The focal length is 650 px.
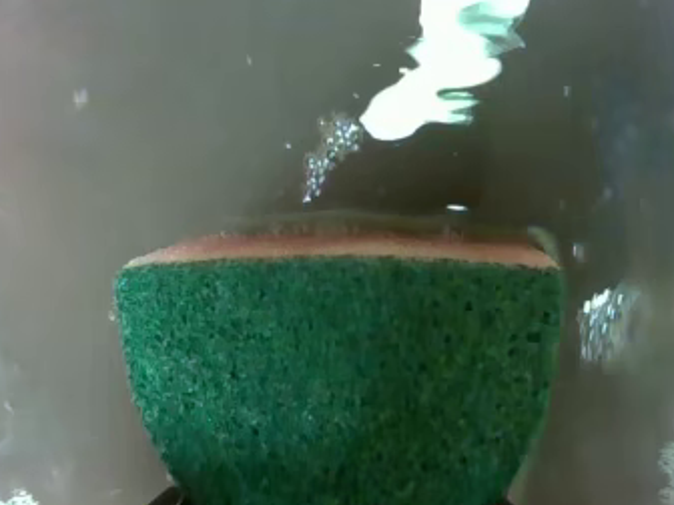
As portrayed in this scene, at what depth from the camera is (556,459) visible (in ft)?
0.344

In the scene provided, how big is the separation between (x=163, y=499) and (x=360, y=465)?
0.090 feet

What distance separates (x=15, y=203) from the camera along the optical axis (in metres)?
0.107

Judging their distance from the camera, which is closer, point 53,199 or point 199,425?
point 199,425

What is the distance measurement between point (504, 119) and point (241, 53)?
42mm

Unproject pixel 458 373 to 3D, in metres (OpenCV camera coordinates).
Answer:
(0.015, 0.015, 0.078)

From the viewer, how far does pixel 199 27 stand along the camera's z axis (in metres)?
0.102

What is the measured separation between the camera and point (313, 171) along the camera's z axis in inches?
4.05

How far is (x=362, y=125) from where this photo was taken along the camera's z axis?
10.2 cm

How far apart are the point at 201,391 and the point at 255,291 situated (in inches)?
0.57

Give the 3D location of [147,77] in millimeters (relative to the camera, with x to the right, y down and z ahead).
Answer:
(-30, -28, 103)

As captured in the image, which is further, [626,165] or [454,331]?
[626,165]

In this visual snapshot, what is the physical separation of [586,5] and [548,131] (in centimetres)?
1.9

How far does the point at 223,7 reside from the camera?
0.332ft

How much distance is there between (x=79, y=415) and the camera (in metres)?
0.110

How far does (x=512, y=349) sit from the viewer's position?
7.9cm

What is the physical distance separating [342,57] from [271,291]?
0.042m

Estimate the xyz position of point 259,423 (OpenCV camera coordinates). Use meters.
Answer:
(-0.009, 0.021, 0.079)

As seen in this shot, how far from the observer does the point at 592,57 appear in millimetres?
98

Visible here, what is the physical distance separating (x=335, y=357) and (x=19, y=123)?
6.8 centimetres

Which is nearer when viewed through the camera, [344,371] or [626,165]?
[344,371]
